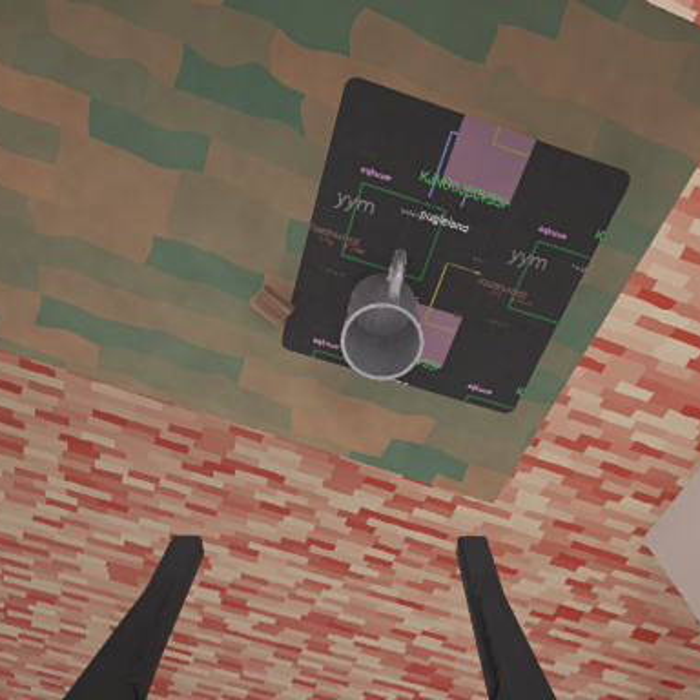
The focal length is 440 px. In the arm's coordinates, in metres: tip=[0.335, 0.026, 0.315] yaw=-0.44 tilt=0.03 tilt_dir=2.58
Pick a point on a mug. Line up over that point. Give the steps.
Mug: at (383, 327)
Spot straight below the gripper: (369, 263)
Gap right in the picture: about 0.016 m
Gap up in the picture: about -0.069 m
Picture right, in the arm's axes = (cos(yaw), sin(yaw)) = (cos(-0.44), sin(-0.44)) = (0.905, -0.426)
Picture up, in the arm's axes = (-sin(yaw), cos(yaw)) = (0.426, 0.905)
Move = gap right * picture right + gap up * picture up = 0.016 * (0.905, -0.426) + (-0.069) * (0.426, 0.905) = (-0.015, -0.069) m
Target = tip + move = (0.335, 0.026) + (-0.015, -0.069) = (0.320, -0.043) m
Length of the move = sqrt((-0.015)^2 + (-0.069)^2) = 0.071 m
Lined up before moving (within 0.02 m)? 0.071 >= 0.02, so no
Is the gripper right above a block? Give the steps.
Block: at (272, 305)
Spot straight below the gripper: (369, 263)
Gap right in the picture: about -0.100 m
Gap up in the picture: about -0.041 m
Picture right, in the arm's axes = (cos(yaw), sin(yaw)) = (cos(-0.44), sin(-0.44)) = (0.905, -0.426)
Picture up, in the arm's axes = (-sin(yaw), cos(yaw)) = (0.426, 0.905)
Move = gap right * picture right + gap up * picture up = -0.100 * (0.905, -0.426) + (-0.041) * (0.426, 0.905) = (-0.108, 0.005) m
Target = tip + move = (0.335, 0.026) + (-0.108, 0.005) = (0.227, 0.031) m
Length of the move = sqrt((-0.108)^2 + 0.005^2) = 0.108 m
Lined up (within 0.02 m)? 0.108 >= 0.02, so no
